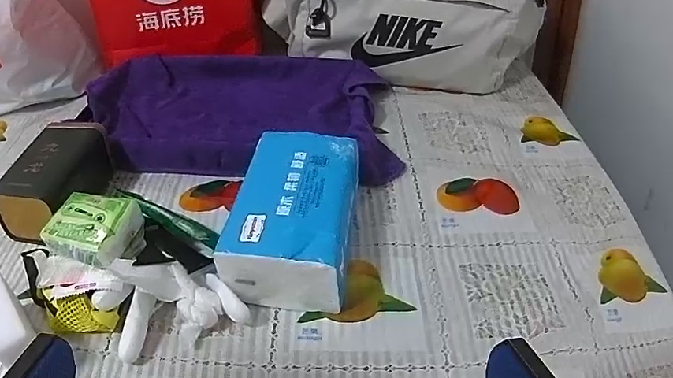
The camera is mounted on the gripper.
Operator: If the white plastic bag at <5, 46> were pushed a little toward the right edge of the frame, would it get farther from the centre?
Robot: No
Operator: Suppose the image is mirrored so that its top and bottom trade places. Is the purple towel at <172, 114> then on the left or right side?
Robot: Left
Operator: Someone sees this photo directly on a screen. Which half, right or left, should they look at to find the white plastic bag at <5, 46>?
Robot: Left
